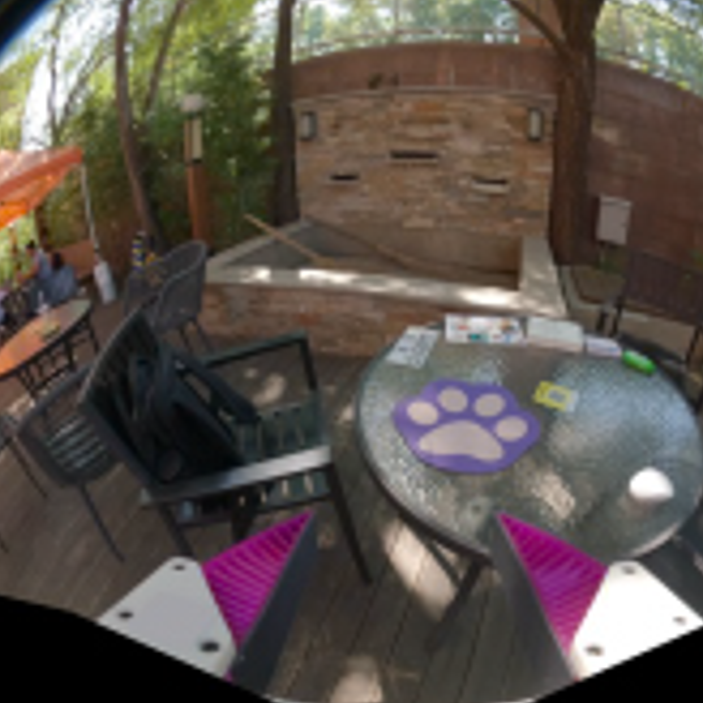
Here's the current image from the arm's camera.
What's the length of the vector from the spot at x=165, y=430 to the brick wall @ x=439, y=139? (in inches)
132.0 in

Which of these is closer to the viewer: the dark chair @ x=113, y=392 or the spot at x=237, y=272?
The dark chair @ x=113, y=392

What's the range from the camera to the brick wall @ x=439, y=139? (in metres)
3.022 m

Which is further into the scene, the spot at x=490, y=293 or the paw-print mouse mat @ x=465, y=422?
The spot at x=490, y=293

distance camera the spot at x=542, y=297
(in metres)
1.783 m

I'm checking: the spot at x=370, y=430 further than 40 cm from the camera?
Yes

